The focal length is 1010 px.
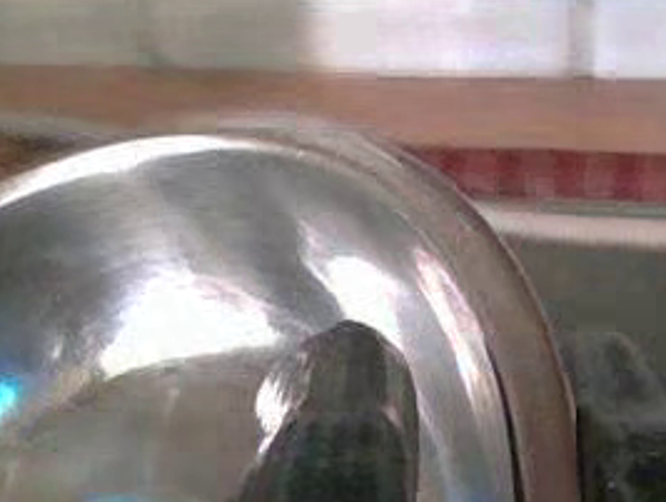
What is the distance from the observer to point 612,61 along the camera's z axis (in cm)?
38.9

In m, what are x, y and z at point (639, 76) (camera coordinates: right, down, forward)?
(0.117, -0.067, 0.388)

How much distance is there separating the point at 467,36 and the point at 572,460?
1.123ft

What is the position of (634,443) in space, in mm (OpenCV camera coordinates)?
(22, 14, 74)

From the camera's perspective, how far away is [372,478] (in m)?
0.07

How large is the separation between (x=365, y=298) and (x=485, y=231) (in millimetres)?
23

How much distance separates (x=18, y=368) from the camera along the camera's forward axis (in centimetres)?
17.5

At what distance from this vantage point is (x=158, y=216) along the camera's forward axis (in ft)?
0.52

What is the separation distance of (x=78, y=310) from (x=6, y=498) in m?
0.03

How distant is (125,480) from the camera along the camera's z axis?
0.16 metres

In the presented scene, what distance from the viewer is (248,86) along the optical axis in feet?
1.41

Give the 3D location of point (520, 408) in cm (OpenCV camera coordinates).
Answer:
(1.6, 1.3, 8.4)

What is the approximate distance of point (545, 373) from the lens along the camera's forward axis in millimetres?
88

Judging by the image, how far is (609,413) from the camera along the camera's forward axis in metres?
0.08

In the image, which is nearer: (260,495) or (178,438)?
(260,495)

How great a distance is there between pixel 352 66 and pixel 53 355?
277 mm

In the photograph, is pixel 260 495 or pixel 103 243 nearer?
pixel 260 495

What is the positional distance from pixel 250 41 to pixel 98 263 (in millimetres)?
286

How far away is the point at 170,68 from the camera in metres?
0.46

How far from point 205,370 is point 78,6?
0.33m
